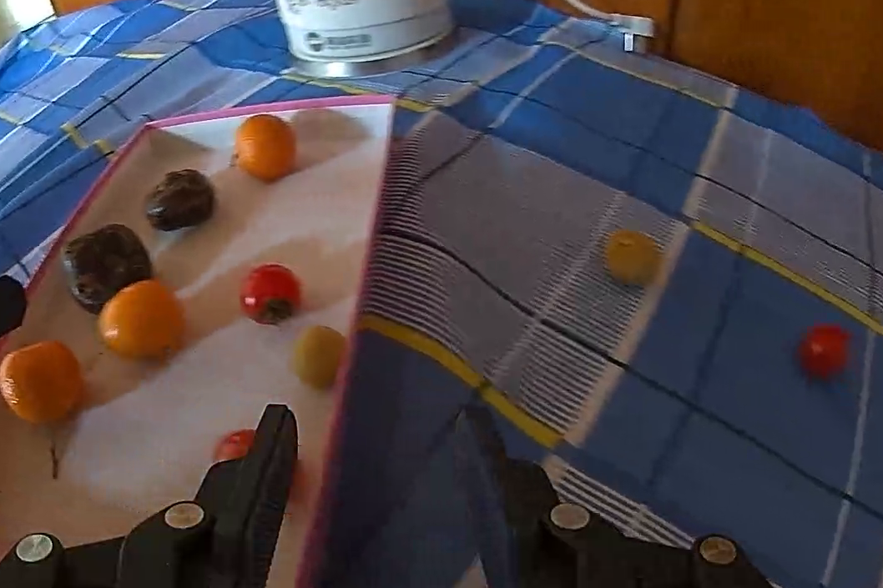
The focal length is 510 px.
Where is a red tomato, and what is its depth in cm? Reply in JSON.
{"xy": [272, 295], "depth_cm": 21.4}
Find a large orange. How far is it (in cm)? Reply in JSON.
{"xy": [263, 144], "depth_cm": 28.5}
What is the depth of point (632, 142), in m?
0.29
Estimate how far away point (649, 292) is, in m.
0.22
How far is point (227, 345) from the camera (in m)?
0.23
